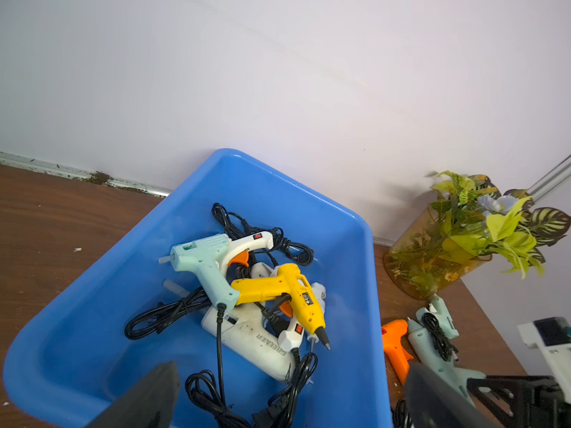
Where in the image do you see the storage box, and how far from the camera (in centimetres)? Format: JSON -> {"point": [92, 297], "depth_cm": 19.5}
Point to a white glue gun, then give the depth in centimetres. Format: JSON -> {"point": [241, 334], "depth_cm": 29.9}
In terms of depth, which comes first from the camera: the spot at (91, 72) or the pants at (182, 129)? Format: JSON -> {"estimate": null}
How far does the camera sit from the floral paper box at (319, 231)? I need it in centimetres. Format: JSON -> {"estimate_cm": null}
